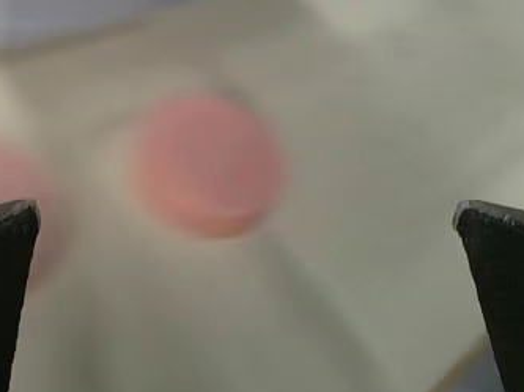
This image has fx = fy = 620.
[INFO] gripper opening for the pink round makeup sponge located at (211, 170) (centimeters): 5
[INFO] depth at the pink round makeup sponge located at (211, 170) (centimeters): 22
